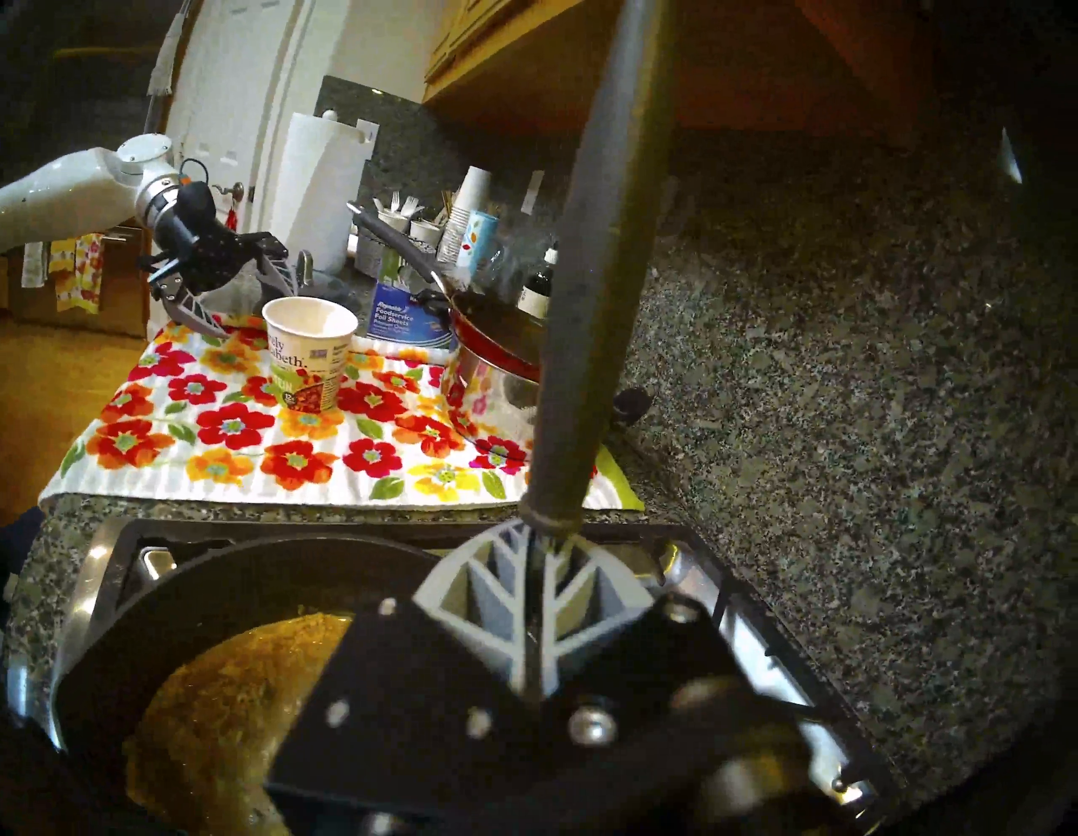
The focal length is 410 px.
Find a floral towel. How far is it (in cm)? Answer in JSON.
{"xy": [196, 425], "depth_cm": 32.8}
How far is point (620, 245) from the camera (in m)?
0.07
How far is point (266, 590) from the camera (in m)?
0.14
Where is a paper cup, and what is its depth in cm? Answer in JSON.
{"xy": [316, 346], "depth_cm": 36.7}
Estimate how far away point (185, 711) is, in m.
0.11
